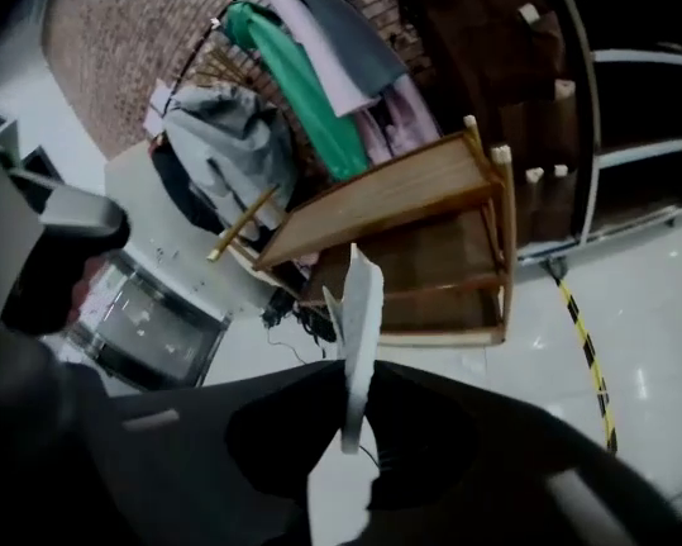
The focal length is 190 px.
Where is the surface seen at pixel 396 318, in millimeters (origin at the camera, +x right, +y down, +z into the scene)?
(252, 211, 836)

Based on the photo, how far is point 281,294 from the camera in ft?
5.40

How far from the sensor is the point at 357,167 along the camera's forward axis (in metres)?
0.53

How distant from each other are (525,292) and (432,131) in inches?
29.39

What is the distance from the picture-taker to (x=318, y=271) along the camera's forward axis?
2.551 feet

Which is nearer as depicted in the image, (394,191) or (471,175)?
(471,175)

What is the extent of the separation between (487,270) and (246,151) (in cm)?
96.0

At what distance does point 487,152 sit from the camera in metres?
0.35

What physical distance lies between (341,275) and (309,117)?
1.667 ft

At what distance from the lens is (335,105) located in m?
0.38

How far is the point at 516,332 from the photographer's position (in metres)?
0.55

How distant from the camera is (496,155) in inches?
6.82

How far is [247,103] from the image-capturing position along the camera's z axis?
0.66 m

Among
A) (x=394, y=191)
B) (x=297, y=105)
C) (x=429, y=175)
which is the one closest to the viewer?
(x=429, y=175)

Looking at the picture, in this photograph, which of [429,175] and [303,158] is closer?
[429,175]

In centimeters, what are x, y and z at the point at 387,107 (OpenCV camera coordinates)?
(13.1, -50.6, 45.5)

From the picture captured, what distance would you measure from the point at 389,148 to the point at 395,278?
0.44 meters

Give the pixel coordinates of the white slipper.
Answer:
(361, 311)
